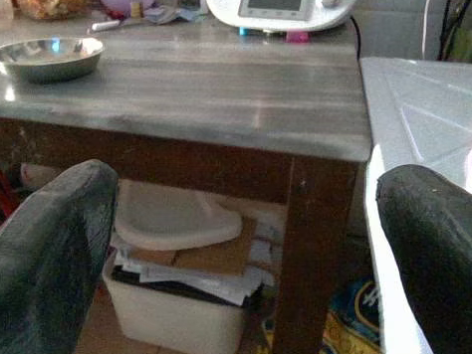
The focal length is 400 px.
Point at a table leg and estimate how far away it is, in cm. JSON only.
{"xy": [322, 184], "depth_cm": 37.7}
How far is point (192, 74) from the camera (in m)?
0.50
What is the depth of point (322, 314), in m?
0.47
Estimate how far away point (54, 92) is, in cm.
43.9
